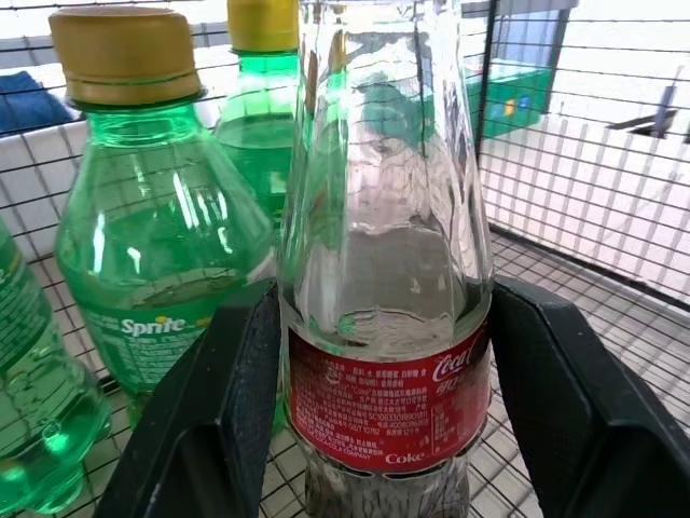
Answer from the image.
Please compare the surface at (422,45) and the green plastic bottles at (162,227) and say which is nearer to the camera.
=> the surface at (422,45)
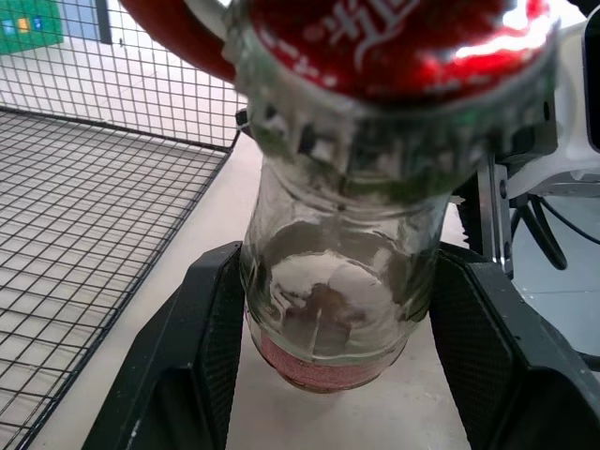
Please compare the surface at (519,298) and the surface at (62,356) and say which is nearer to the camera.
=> the surface at (519,298)
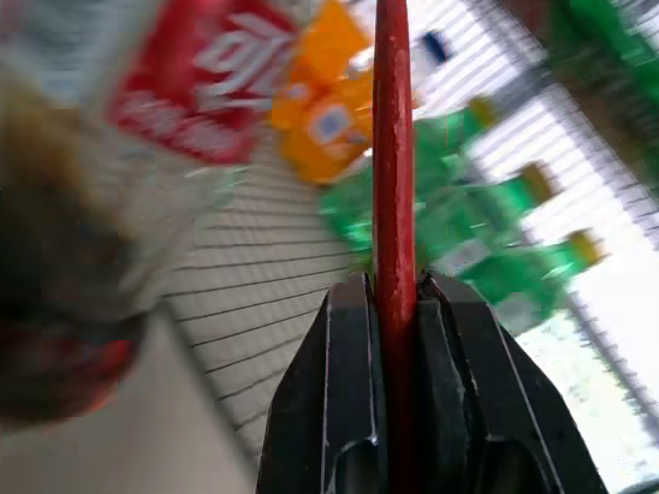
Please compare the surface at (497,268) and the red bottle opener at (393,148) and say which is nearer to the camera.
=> the red bottle opener at (393,148)
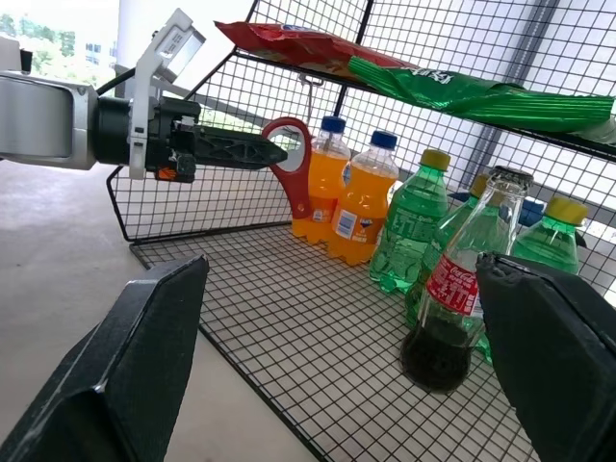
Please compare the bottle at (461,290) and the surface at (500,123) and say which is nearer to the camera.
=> the surface at (500,123)
